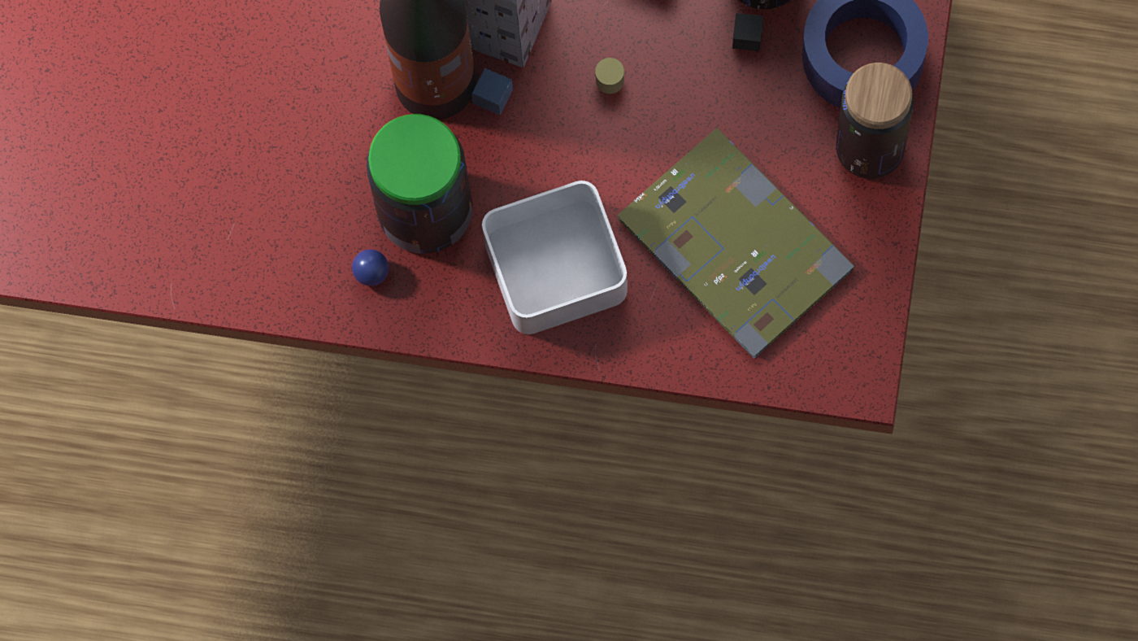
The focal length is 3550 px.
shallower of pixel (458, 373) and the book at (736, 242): The book at (736, 242)
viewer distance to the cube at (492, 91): 329 cm
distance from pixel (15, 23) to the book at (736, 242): 71 cm
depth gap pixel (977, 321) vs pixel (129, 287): 76 cm
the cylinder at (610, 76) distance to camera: 329 cm
